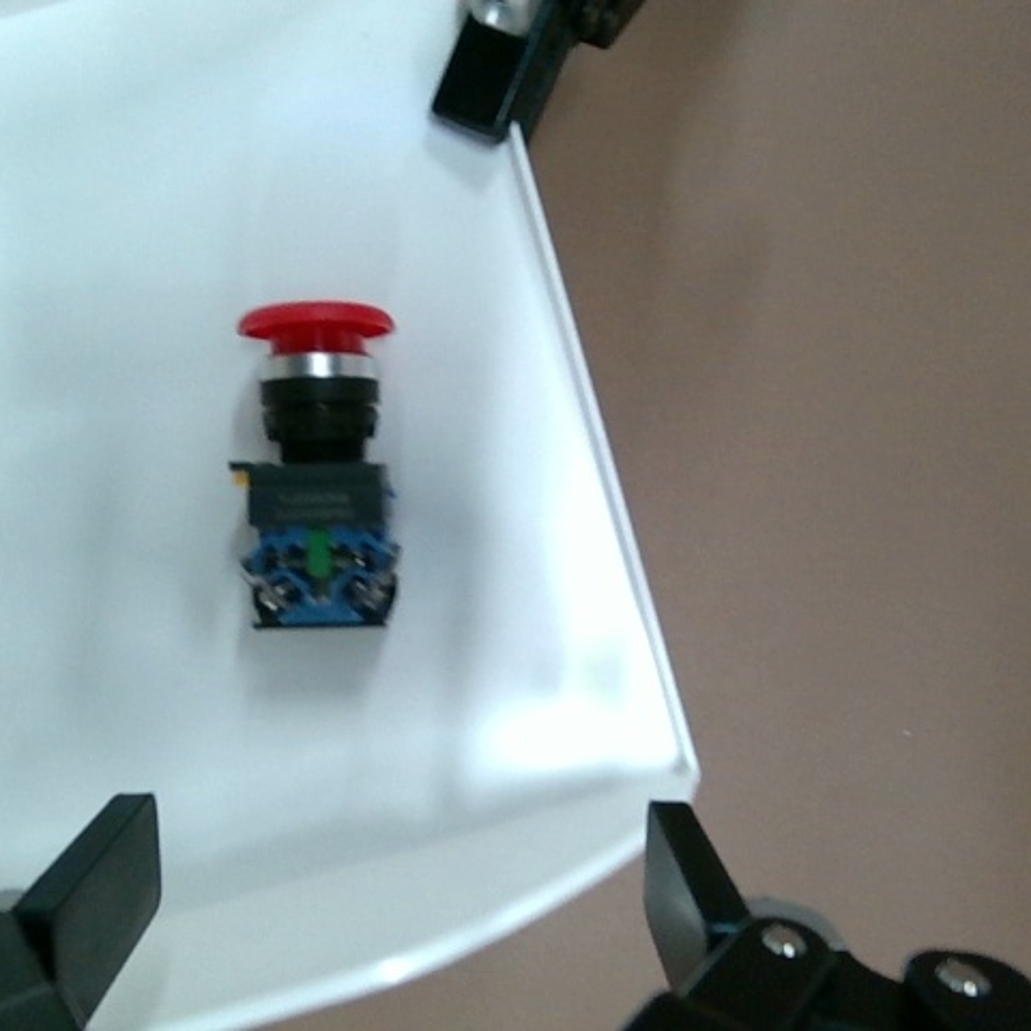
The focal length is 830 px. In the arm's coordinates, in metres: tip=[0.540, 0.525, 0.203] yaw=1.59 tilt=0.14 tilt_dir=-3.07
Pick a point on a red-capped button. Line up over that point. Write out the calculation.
Red-capped button: pixel (299, 327)
Where the gripper would land: (427, 732)
Gap right in the image ≈ -0.029 m
Gap up in the image ≈ 0.109 m
Image right, in the arm's axes = (cos(yaw), sin(yaw)) = (cos(1.59), sin(1.59)) = (-0.019, 1.000)
Image up, in the arm's axes = (-sin(yaw), cos(yaw)) = (-1.000, -0.019)
Move = gap right × image right + gap up × image up = -0.029 × (-0.019, 1.000) + 0.109 × (-1.000, -0.019) = (-0.108, -0.031) m
New position = tip + move = (0.540, 0.525) + (-0.108, -0.031) = (0.432, 0.494) m
Length of the move = √((-0.108)² + (-0.031)²) = 0.112 m
Lined up already (within 0.02 m)? 0.112 ≥ 0.02, so no
